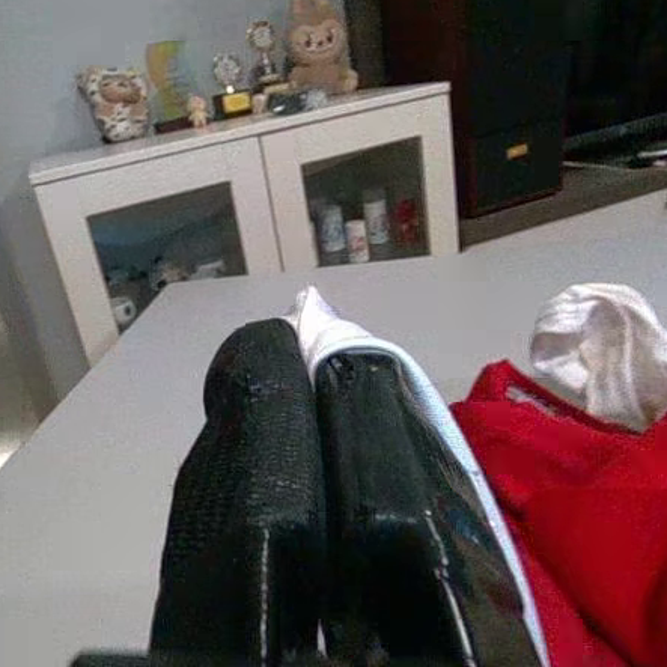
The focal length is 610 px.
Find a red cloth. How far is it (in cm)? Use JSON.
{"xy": [615, 512], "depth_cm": 24.8}
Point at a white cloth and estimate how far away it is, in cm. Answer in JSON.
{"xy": [324, 335], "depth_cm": 9.0}
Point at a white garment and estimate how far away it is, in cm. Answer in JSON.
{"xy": [601, 344], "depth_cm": 38.9}
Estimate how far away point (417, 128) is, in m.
1.124
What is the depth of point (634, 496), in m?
0.249
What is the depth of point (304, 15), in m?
1.320
